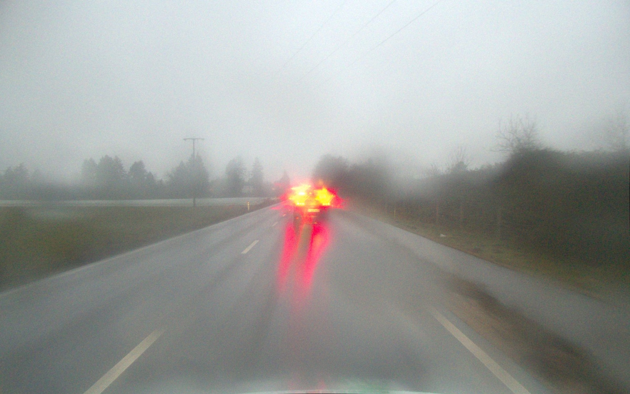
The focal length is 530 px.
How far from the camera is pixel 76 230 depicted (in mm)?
40272

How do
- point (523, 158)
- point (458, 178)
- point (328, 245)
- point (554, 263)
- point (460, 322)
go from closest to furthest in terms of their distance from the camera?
point (460, 322)
point (554, 263)
point (328, 245)
point (523, 158)
point (458, 178)

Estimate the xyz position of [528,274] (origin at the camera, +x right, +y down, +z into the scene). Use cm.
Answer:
(494, 182, 1255)

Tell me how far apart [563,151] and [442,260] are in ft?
97.8

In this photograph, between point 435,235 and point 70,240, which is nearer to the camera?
point 435,235

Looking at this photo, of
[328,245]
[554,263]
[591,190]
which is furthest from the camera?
[328,245]

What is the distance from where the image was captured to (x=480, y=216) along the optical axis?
71.6 ft

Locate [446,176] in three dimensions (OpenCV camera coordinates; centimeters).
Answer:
(1356, -172, 5669)

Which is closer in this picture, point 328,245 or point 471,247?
point 471,247

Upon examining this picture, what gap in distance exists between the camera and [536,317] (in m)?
7.88

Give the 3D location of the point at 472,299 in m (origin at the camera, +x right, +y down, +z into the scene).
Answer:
(2.47, 1.63, 8.61)

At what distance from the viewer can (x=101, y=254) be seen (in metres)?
15.5

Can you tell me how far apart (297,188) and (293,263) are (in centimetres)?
300

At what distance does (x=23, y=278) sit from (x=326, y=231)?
12.6 metres

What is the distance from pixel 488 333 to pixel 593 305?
11.1 ft

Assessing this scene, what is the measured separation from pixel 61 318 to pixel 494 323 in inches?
224

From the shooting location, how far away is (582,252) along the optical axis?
47.9 feet

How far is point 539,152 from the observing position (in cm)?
4187

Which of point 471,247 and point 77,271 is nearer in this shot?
point 77,271

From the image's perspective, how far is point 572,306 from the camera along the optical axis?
8.58 m

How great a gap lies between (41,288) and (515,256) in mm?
12034

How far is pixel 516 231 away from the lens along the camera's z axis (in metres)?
20.8

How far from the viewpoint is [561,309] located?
8.36 metres
